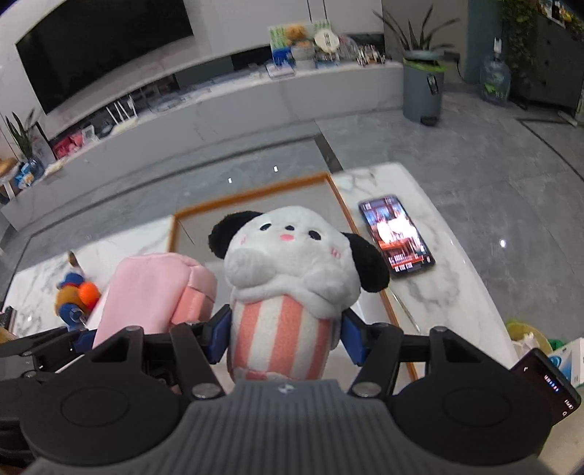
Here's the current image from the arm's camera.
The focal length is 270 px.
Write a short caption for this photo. Black-eared stuffed toy between gripper jaws
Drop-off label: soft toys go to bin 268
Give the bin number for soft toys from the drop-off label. Bin 268
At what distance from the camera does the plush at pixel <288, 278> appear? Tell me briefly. About 11.0 centimeters.
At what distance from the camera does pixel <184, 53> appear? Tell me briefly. Roughly 127.0 centimeters from the viewpoint.
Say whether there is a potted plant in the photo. Yes, there is.
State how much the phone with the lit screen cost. The photo doesn't show what the phone cost, so I can't tell.
